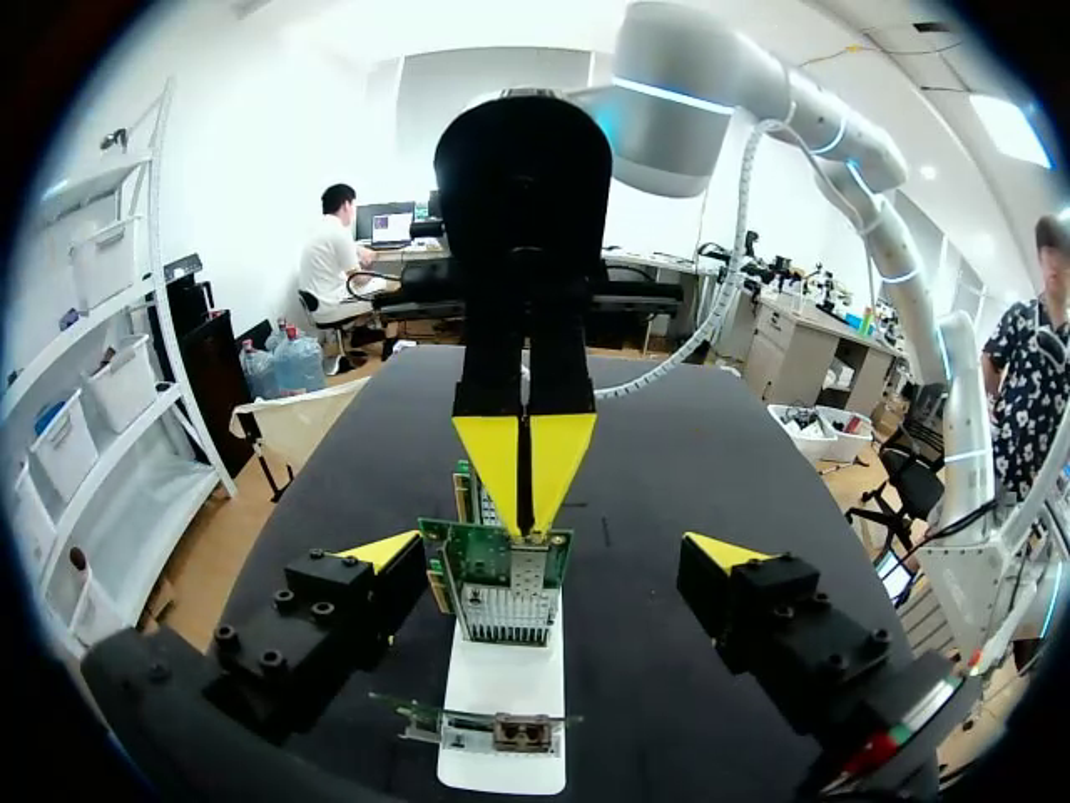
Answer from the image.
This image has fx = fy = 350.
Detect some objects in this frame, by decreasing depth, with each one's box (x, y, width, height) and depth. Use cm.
1. computer monitor: [371, 212, 42, 34]; 243.1 cm
2. black office chair: [298, 289, 87, 87]; 241.6 cm
3. computer monitor: [354, 201, 62, 40]; 235.7 cm
4. white storage bin: [818, 405, 56, 58]; 156.2 cm
5. white storage bin: [767, 405, 69, 58]; 152.2 cm
6. plastic water bottle: [274, 325, 52, 71]; 147.9 cm
7. plastic water bottle: [241, 340, 38, 60]; 131.6 cm

